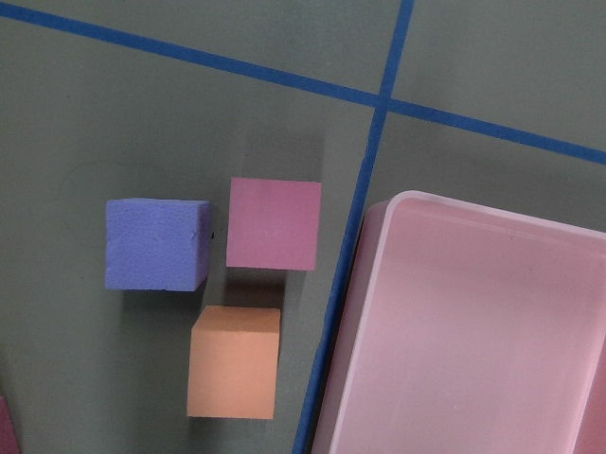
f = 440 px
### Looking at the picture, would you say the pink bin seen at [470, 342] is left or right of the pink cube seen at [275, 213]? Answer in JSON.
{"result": "right"}

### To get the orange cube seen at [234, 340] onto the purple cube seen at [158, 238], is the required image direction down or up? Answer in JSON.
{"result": "up"}

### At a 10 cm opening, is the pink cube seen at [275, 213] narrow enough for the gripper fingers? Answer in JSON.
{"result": true}

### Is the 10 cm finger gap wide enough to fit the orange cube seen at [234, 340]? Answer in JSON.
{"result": true}

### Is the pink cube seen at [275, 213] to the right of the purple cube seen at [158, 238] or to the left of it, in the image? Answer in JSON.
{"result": "right"}

